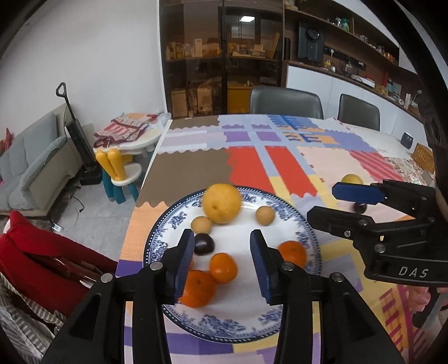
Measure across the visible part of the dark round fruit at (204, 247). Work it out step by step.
Real span ≈ 2.5 cm
Edges: (204, 233), (204, 255)
Apparent span = 255 - 233 = 22 px
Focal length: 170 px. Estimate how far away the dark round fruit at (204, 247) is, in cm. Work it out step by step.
Depth = focal length × real span / apparent span = 170 × 2.5 / 22 = 19.3 cm
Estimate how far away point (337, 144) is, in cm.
43.0
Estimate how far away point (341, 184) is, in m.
0.140
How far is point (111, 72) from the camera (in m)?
1.003
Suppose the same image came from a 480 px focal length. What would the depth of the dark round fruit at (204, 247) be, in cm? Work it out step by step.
Depth = focal length × real span / apparent span = 480 × 2.5 / 22 = 54.5 cm
